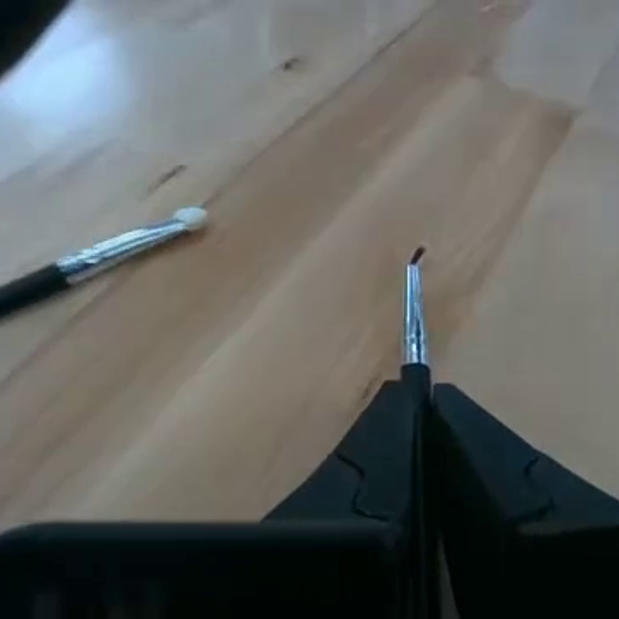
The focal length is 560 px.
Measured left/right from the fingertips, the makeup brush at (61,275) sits 3.4 inches to the left.
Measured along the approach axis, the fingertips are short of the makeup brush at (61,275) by 1.3 inches.
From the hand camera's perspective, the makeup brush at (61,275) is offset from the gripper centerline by 0.7 inches up.
